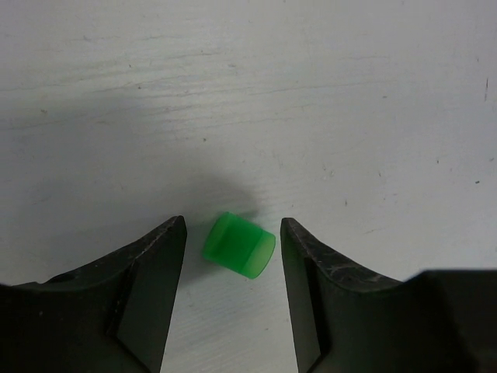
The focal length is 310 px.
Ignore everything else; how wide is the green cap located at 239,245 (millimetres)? Approximately 34mm.
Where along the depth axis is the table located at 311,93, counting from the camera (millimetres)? I'd estimate 165mm.
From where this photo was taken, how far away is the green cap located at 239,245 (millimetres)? Its depth is about 153mm.
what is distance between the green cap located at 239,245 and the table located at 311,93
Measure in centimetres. 9.0cm
